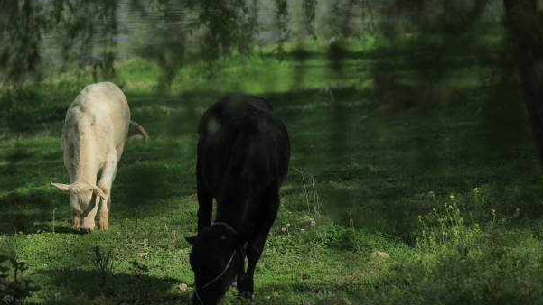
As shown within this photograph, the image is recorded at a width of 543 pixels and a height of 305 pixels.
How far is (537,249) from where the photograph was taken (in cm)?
1584

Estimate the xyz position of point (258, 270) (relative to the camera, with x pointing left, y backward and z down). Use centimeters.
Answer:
(12, -1768, 115)

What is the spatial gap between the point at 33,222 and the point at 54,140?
39.3ft

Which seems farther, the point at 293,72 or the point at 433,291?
the point at 433,291

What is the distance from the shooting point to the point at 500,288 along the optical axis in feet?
43.6

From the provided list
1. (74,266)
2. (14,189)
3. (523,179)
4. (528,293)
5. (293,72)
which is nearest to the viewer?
(293,72)

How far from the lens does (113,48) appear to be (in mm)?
8220

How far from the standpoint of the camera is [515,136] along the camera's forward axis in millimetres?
8503

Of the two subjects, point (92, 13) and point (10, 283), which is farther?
point (10, 283)

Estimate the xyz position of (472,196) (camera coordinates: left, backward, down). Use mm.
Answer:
(-2369, -21321, 515)

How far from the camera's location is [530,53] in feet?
28.9

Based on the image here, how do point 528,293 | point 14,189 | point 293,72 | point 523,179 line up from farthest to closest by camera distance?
point 14,189, point 523,179, point 528,293, point 293,72

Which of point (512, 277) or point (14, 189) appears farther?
point (14, 189)

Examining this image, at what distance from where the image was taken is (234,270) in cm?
1389

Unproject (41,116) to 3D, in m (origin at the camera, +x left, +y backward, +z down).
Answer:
(5.21, -41.05, -0.81)

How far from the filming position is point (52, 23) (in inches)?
348

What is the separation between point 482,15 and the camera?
789cm

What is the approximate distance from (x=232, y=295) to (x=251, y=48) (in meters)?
6.93

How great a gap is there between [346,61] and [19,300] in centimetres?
699

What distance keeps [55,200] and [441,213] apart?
7163 mm

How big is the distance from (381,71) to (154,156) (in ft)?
74.0

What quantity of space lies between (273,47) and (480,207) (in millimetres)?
10735

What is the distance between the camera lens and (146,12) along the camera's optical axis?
7.94m
